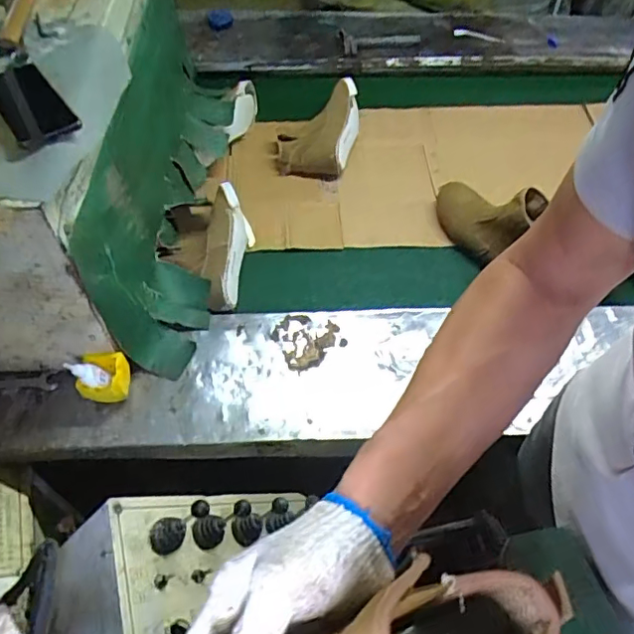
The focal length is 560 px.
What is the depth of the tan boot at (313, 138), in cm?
123.3
